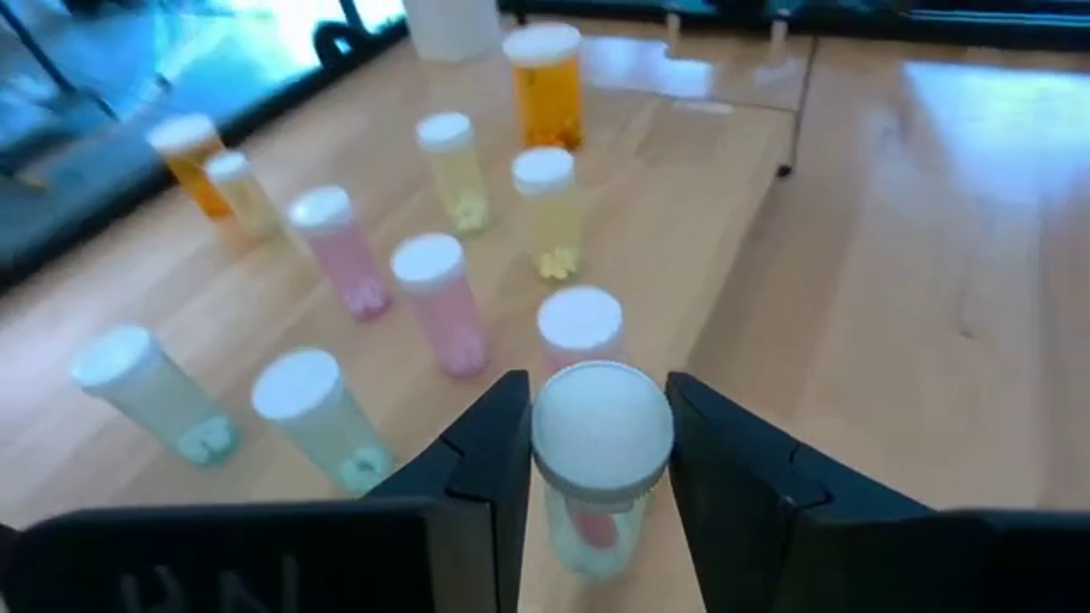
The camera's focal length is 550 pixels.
[request] Which way would a fan aimed from the white cap at (603, 418) at the pink bottle at (430, 261) push the air, left or right as seen by the camera?
[reply] Left
[request] If you widened the canvas to add room next to the white cap at (603, 418) on the side away from the pink bottle at (430, 261), which edge would you extend, right or left?
[reply] Right
